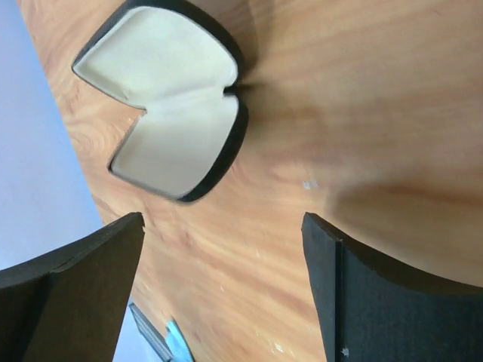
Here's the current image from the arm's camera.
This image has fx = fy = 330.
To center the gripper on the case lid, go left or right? left
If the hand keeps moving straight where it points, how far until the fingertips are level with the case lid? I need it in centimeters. around 7.6 cm
